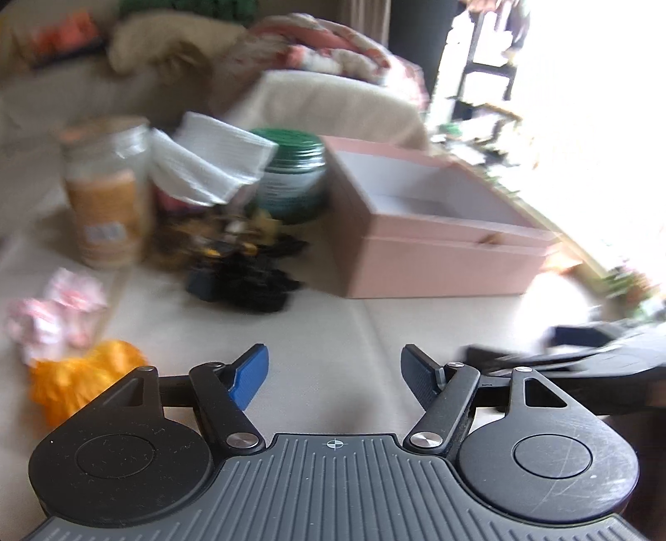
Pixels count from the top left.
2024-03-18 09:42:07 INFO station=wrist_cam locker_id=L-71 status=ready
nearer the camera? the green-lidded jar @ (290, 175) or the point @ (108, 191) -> The point @ (108, 191).
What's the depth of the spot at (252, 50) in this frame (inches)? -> 21.5 in.
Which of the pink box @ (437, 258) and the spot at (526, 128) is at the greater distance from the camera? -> The spot at (526, 128).
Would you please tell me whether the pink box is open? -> Yes, it is open.
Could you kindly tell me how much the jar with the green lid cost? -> Sorry, I can't tell its price.
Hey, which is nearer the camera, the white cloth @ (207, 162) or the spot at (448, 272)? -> The white cloth @ (207, 162).
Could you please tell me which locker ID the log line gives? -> The locker ID in the log line is L-71.
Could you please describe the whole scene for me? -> A dark gripper with two jaws reaches over a pale surface holding an open pink box, a couple of jars, a folded white cloth and some bunched-up items in orange, pink and black. Behind them are draped fabrics, and bright light comes in from the right. Much of the picture is blurry.
